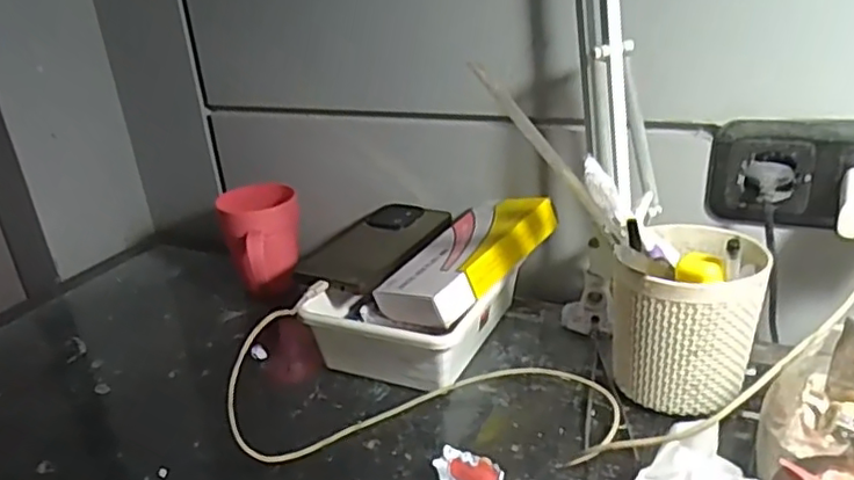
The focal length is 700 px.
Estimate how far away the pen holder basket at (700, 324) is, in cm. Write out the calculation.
Endpoints: (691, 223), (691, 416)
True span: about 13.8 cm
Span in the image = 416 - 223 = 193 px
Distance from the camera = focal length * true span / span in the image = 700 * 13.8 / 193 = 50.1 cm
